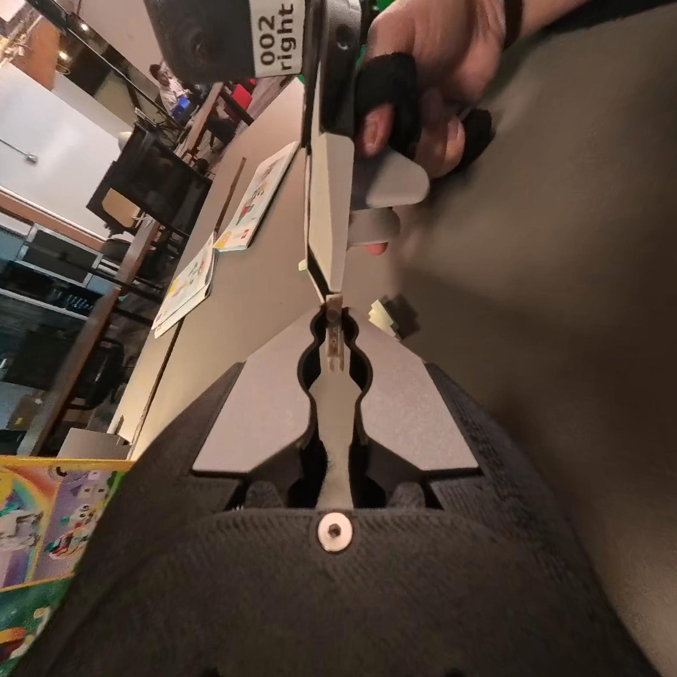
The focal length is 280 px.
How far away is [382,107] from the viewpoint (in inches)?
5.11

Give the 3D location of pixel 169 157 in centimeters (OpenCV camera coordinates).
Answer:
(-107.4, -115.5, 180.8)

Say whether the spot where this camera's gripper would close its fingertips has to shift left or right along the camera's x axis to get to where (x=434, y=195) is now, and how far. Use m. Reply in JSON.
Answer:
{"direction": "right", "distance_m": 0.067}

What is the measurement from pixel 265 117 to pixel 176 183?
1654 millimetres

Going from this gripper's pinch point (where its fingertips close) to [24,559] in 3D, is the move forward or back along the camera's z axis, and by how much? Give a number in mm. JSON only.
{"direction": "forward", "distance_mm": 109}

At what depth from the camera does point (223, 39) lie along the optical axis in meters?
0.15

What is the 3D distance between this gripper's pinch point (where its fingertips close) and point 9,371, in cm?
336.0

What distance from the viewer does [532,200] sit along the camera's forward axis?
152 mm

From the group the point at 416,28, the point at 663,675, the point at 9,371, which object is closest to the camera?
the point at 663,675

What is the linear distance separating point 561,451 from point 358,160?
5.95 inches

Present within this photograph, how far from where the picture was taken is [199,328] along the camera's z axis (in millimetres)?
401

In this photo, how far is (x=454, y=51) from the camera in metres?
0.15

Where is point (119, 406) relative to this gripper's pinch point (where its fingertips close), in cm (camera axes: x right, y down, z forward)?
(-40.0, 13.9, 36.7)

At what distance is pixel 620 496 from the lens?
0.10 m

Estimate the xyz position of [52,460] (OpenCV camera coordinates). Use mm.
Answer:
(-290, 123, 287)

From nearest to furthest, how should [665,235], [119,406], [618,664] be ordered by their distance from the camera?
[618,664], [665,235], [119,406]

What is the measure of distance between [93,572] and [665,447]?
0.15 meters

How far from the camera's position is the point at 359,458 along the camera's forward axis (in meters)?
0.16

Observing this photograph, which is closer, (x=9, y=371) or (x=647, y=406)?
(x=647, y=406)

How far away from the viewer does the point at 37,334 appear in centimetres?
236.0

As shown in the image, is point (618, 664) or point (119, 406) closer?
point (618, 664)

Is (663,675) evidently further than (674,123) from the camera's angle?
No

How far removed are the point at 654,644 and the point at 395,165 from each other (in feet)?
0.63

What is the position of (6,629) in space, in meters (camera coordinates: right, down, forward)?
(-0.287, 0.251, 0.245)

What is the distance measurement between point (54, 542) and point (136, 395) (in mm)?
238

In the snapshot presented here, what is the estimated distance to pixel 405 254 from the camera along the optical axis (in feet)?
0.65

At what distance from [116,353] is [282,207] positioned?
2.81 metres
